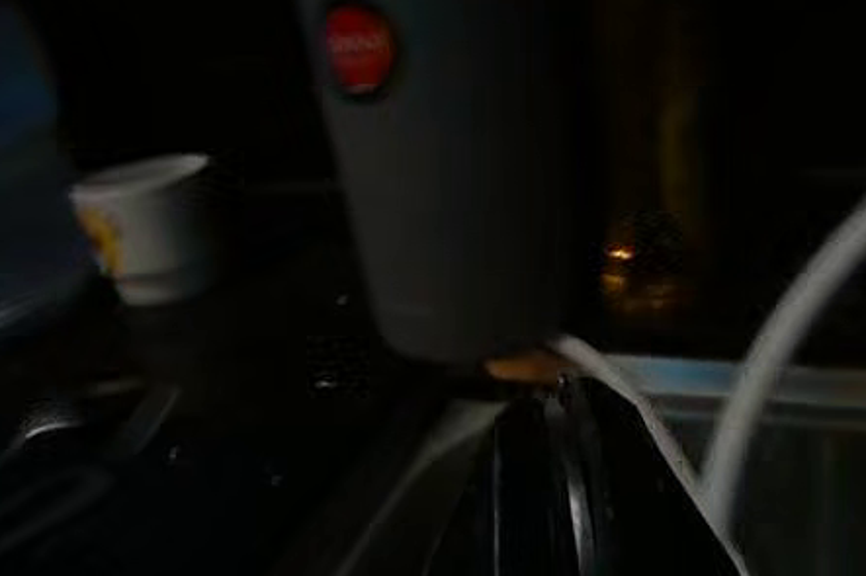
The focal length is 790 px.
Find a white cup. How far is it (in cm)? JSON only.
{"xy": [139, 207], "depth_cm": 49.4}
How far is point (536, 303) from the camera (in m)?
0.399
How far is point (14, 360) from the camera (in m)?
0.473
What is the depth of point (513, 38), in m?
0.337
